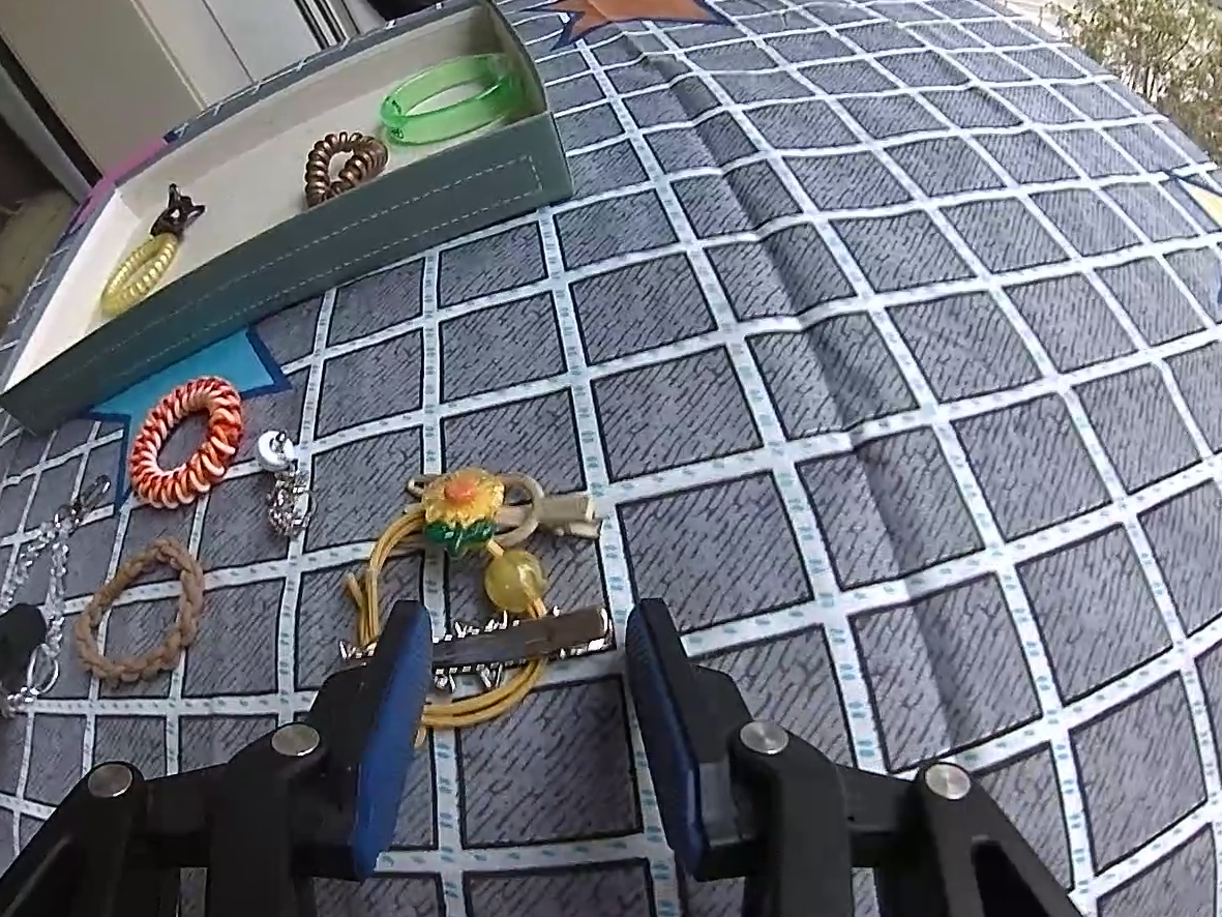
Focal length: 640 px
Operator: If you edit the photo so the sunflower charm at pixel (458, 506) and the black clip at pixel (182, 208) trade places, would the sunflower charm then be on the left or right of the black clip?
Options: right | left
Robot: left
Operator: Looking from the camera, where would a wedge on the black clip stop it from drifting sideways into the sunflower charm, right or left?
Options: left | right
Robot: right
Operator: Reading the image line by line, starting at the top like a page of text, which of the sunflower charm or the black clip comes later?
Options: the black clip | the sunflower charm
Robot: the sunflower charm
